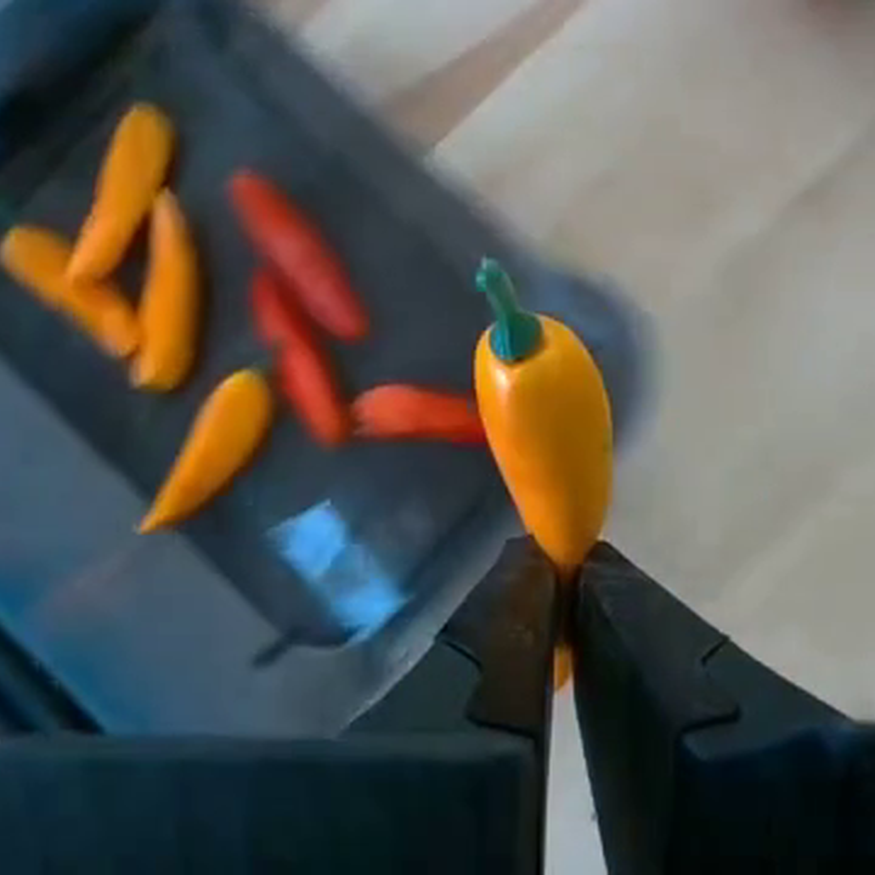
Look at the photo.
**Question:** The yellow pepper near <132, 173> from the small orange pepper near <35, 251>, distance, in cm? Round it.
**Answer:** approximately 4 centimetres

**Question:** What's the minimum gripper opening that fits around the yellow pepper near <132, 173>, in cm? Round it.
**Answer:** approximately 2 centimetres

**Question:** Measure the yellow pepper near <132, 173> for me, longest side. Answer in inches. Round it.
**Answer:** approximately 2 inches

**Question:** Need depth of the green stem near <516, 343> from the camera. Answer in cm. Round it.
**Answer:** approximately 10 centimetres

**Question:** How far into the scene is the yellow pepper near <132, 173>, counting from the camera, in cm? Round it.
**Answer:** approximately 23 centimetres

